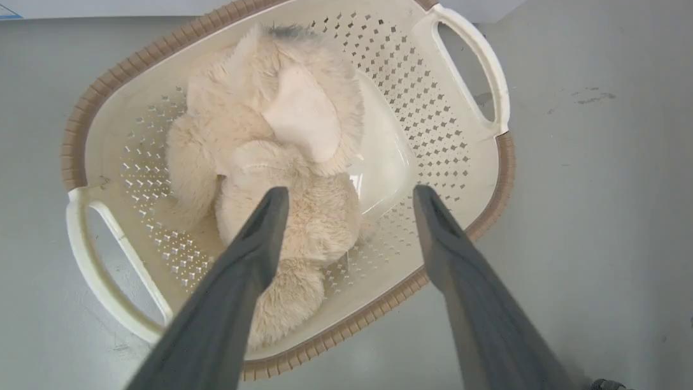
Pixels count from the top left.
As for the point at (x=486, y=171) and the point at (x=155, y=0), the farther away is the point at (x=155, y=0).
The photo places the point at (x=367, y=214) at a depth of 364 mm.
Of the point at (x=619, y=373) and the point at (x=40, y=231), the lower depth value goes to the point at (x=40, y=231).
From the lens, the point at (x=380, y=383) is about 392 mm away.
The photo places the point at (x=46, y=297) at a depth of 334 mm.
From the point at (x=486, y=171) to the point at (x=46, y=297) it is 463 mm.
